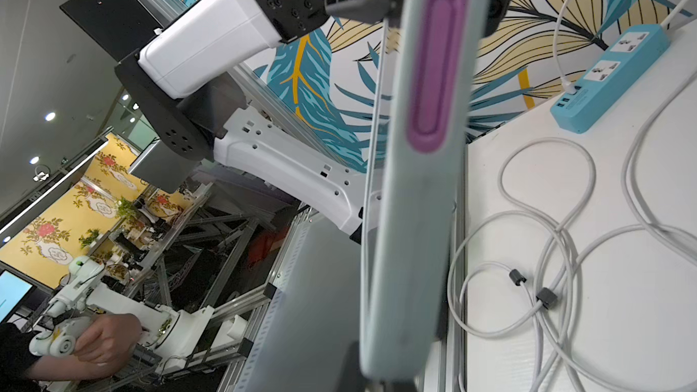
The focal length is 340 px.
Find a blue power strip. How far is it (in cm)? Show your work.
Position in the image: (641, 46)
Opposite edges: (596, 63), (625, 91)
Apparent span = √((625 − 596)² + (91 − 63)²) = 40 px
Real span ≈ 5.1 cm
Depth = focal length × real span ÷ apparent span = 340 × 5.1 ÷ 40 = 43.3 cm
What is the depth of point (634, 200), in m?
0.358
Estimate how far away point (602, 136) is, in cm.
43.9
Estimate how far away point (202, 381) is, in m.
0.848
